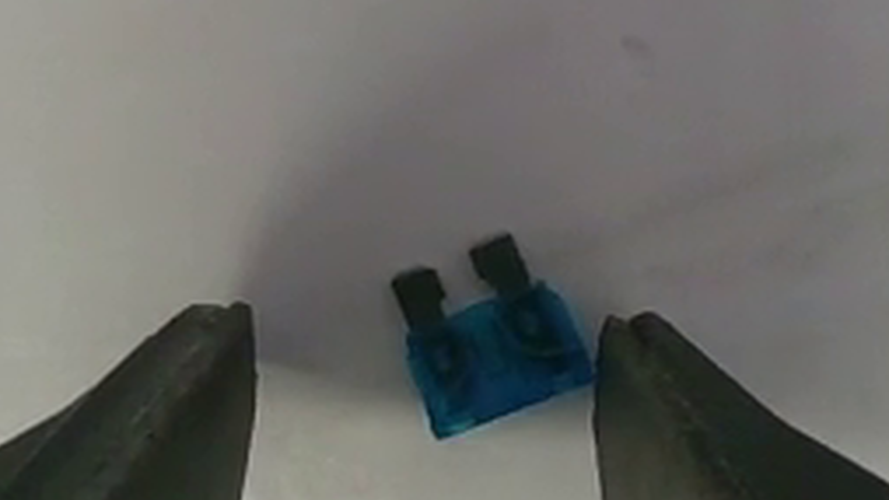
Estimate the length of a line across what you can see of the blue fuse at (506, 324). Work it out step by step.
Physical size ≈ 1.9 cm
Edges: (407, 365), (563, 302)
Size in the image = √((563 - 407)² + (365 - 302)²) = 168 px
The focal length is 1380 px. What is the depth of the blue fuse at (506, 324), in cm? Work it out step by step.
Depth = focal length × physical size / size in the image = 1380 × 1.9 / 168 = 15.6 cm
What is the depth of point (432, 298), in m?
0.151
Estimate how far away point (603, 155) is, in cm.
14.7
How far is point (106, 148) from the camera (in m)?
0.148
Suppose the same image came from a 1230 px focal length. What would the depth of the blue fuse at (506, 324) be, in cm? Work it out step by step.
Depth = focal length × physical size / size in the image = 1230 × 1.9 / 168 = 13.9 cm
